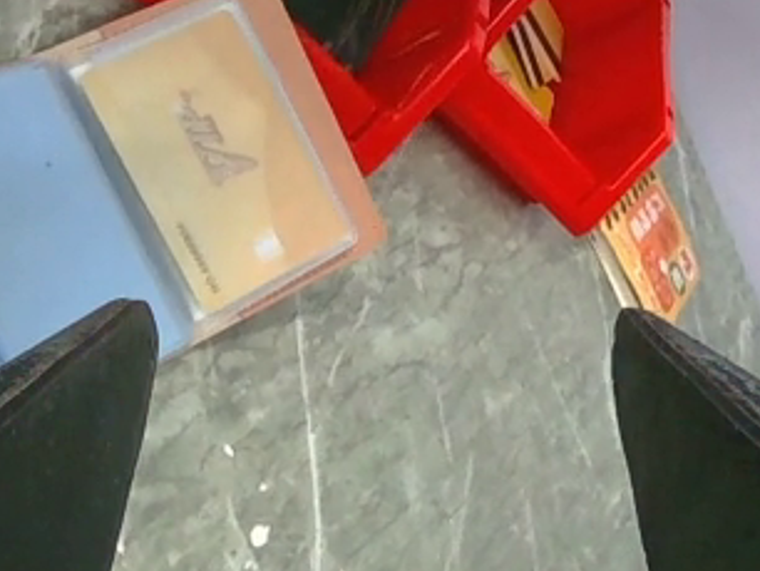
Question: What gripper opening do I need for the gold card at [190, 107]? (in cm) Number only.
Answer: 5.6

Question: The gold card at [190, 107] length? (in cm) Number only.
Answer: 8.8

